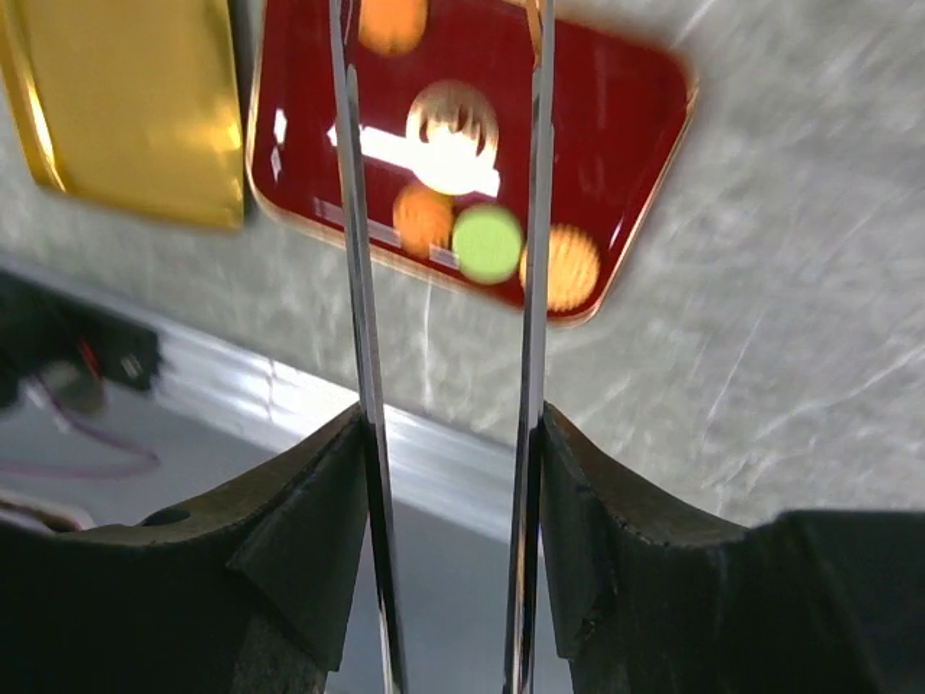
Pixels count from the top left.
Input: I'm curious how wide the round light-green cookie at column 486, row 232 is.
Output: Best guess: 0.044 metres.
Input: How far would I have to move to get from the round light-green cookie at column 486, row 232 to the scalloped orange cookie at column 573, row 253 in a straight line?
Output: It's about 0.054 metres.
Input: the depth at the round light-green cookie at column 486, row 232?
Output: Estimated at 0.349 metres.
